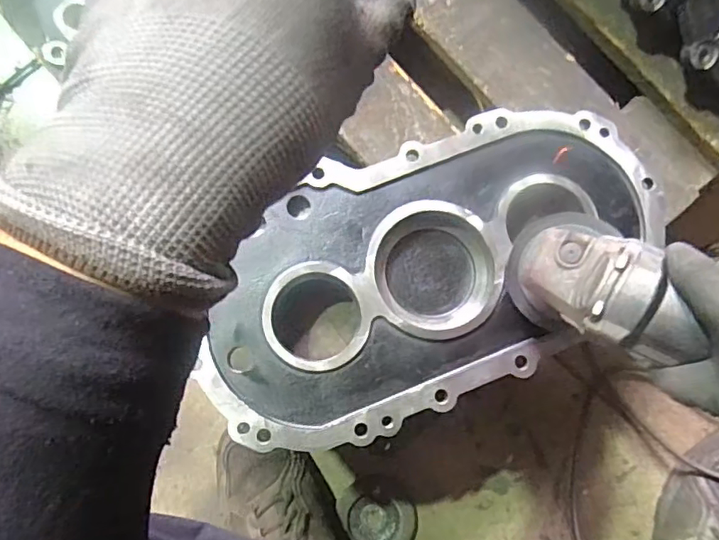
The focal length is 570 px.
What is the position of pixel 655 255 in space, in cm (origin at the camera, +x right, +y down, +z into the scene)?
(18.6, -0.9, 35.7)

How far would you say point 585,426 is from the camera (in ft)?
2.070

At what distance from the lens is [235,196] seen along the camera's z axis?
0.455 feet

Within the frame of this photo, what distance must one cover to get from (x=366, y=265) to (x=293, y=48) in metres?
0.327

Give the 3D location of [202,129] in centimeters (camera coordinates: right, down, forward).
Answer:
(-3.7, -3.3, 13.5)

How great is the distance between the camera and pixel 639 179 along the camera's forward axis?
0.507 m

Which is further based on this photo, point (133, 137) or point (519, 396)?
point (519, 396)

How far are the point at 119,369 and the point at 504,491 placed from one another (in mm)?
586

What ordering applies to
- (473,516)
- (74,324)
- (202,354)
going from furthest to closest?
(473,516), (202,354), (74,324)

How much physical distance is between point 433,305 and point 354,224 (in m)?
0.099

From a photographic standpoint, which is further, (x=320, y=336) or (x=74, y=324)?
(x=320, y=336)

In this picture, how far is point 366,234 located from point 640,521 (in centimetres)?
45.4

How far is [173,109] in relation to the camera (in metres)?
0.134

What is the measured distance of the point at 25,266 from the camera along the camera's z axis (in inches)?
4.96

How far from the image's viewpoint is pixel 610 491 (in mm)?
627

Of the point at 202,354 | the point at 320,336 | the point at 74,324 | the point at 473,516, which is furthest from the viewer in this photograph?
the point at 473,516

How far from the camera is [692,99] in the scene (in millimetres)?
527

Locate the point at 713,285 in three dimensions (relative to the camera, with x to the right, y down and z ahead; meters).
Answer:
(0.203, 0.009, 0.326)

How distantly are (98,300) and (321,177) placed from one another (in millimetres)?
370

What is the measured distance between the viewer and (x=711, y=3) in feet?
1.547

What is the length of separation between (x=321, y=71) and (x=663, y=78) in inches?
19.40

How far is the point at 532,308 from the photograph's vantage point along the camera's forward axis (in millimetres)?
463
